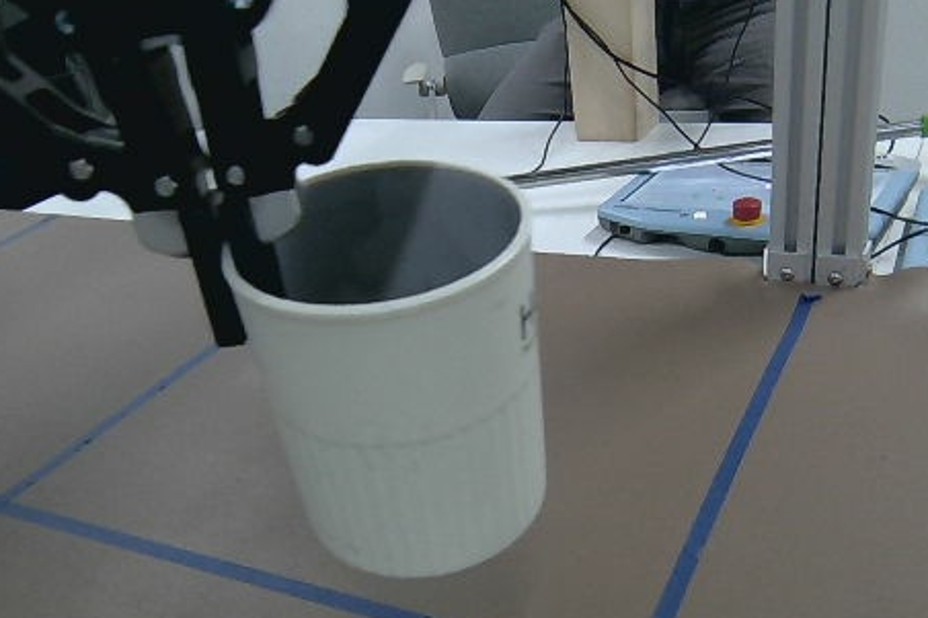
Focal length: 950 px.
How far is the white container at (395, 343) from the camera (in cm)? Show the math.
Real span ≈ 8.5 cm
Opposite edges: (266, 378), (536, 361)
Apparent span = sqrt((536 - 266)^2 + (378 - 361)^2) = 271 px
Distance = focal length * real span / apparent span = 950 * 8.5 / 271 = 29.8 cm
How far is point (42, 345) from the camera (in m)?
0.735
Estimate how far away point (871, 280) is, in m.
0.653
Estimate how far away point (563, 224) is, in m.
1.081
